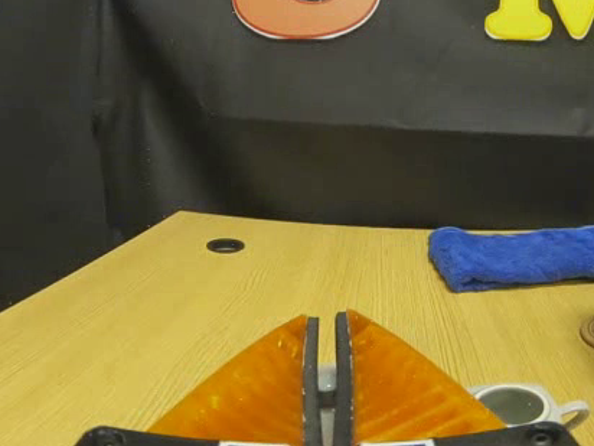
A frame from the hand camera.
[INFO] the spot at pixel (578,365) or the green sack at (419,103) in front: Not in this picture
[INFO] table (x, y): (150,322)
